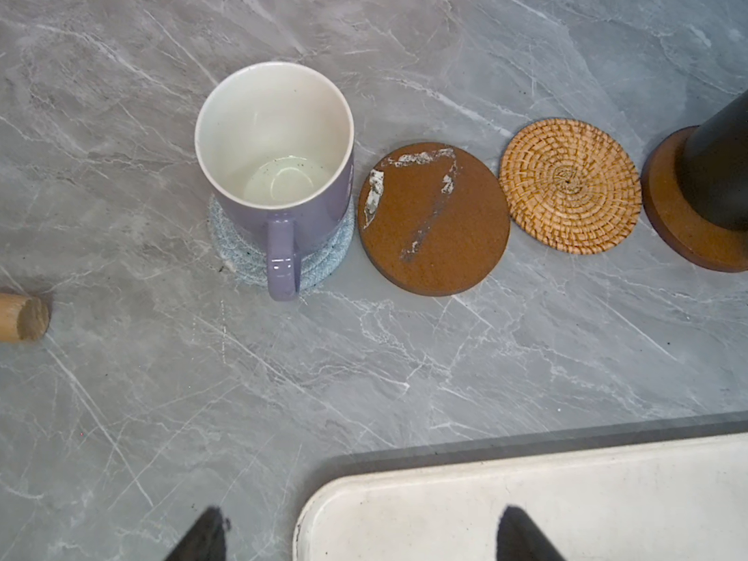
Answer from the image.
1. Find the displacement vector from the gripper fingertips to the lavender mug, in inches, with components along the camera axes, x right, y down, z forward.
(-2.5, -5.4, 8.6)
